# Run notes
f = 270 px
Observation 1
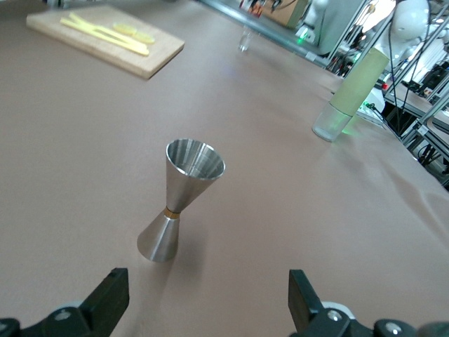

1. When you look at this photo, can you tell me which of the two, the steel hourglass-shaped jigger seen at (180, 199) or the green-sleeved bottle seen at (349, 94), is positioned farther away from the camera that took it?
the green-sleeved bottle
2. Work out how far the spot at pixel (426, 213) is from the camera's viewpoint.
approximately 626 mm
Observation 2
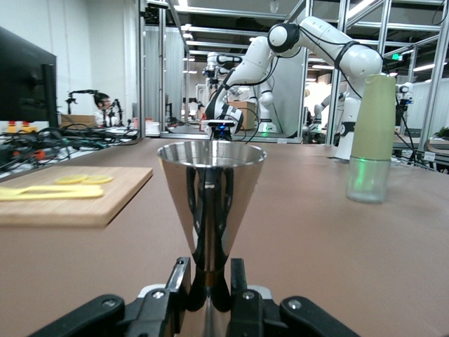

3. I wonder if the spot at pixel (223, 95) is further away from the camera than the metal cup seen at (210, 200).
yes
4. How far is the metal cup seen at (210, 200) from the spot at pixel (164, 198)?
approximately 413 mm
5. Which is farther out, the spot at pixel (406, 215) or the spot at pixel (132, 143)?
the spot at pixel (132, 143)
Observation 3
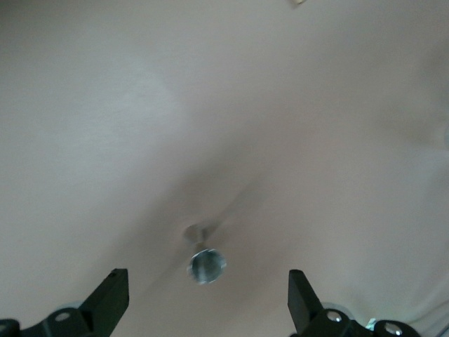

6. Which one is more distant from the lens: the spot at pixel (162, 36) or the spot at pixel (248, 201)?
the spot at pixel (248, 201)
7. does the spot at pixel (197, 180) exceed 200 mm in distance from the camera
yes
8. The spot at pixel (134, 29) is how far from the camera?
approximately 407 mm
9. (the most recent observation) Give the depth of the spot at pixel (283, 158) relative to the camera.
approximately 501 mm
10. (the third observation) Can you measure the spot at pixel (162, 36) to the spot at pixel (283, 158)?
approximately 287 mm
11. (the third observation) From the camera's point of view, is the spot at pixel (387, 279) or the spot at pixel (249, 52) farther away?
the spot at pixel (387, 279)
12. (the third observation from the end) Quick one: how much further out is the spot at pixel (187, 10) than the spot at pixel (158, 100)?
approximately 825 mm
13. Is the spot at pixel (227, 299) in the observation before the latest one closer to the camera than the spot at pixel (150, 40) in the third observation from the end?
yes
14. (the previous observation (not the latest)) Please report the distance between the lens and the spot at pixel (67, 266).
approximately 263 mm
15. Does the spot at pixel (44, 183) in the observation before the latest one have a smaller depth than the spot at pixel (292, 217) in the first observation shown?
no
